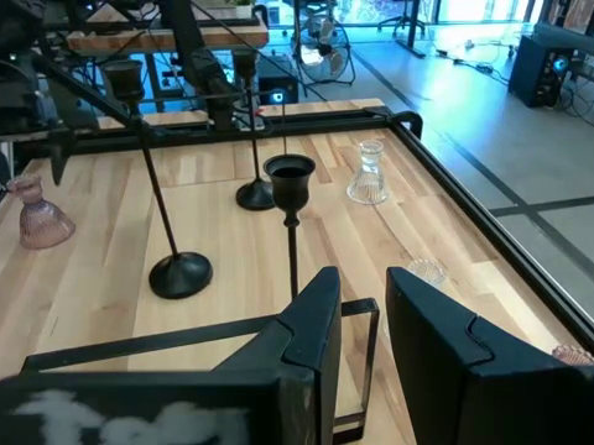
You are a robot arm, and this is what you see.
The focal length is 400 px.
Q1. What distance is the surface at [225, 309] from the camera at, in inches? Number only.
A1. 16.9

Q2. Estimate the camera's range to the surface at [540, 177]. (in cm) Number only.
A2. 244.2

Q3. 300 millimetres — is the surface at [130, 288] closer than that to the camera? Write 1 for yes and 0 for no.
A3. 0

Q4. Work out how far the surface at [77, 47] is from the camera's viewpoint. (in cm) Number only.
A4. 170.1

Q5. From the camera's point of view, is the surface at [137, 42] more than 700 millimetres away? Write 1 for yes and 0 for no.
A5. 1

